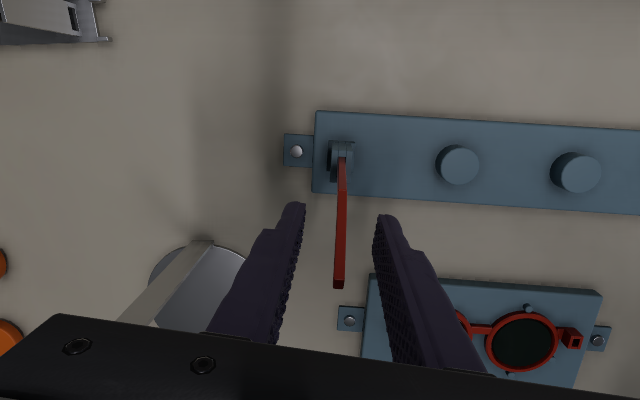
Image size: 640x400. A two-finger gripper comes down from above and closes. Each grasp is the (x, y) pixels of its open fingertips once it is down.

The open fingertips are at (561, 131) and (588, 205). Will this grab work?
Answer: Yes

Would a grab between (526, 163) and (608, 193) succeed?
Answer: Yes

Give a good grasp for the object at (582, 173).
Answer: [[555, 203], [589, 137]]

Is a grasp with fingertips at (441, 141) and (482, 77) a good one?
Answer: No

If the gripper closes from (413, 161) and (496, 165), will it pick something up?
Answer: Yes

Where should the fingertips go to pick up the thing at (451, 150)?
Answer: [[435, 192], [474, 132]]

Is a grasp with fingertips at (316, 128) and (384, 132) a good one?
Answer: No

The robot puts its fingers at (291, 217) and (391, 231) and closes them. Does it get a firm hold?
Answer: Yes

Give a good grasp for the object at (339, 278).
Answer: [[308, 217], [372, 219]]

